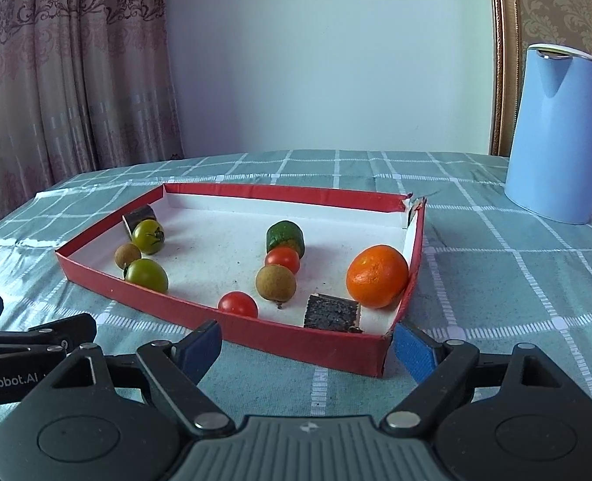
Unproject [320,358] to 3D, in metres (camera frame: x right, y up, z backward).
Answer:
(0.014, -0.067, -0.179)

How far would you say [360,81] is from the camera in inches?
38.67

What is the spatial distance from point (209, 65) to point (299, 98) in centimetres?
40.9

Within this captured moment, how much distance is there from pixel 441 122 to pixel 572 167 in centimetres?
72.0

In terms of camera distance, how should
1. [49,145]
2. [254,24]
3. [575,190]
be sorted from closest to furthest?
[575,190] < [49,145] < [254,24]

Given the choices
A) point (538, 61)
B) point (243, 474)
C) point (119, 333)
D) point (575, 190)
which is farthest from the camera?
point (575, 190)

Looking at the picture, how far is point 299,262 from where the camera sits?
0.26 m

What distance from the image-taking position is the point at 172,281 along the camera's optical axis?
270 mm

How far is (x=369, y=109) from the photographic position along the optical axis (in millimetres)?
1019

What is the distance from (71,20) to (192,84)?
0.60 m

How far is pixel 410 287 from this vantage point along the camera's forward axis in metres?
0.19

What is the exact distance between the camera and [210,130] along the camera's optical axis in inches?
50.33

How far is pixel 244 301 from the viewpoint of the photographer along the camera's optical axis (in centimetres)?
20.9

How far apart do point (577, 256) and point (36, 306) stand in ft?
1.82

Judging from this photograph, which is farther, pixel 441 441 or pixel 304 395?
pixel 304 395

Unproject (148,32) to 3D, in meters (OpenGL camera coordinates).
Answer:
(-0.622, 0.866, -1.056)

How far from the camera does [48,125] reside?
0.74 metres

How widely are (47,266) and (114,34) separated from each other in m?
1.11

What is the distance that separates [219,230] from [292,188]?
0.295 ft

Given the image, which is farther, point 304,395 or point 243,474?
point 304,395

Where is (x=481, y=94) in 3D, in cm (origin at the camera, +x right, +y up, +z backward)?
(57.6, 46.2, -83.0)

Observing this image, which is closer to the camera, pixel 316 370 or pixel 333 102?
pixel 316 370

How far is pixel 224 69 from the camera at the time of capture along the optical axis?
1.12 meters
